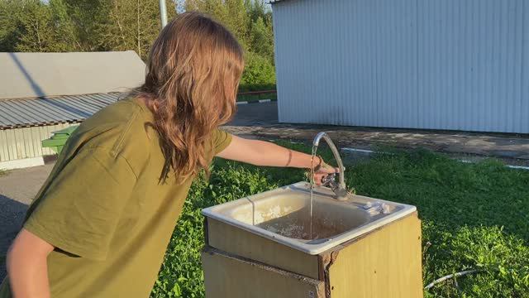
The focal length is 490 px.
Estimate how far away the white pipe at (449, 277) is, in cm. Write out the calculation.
Endpoints: (424, 287), (478, 269)
True span: about 38.3 cm
Apparent span = sqrt((478 - 424)^2 + (287 - 269)^2) = 57 px
Distance = focal length * true span / apparent span = 490 * 38.3 / 57 = 329.2 cm
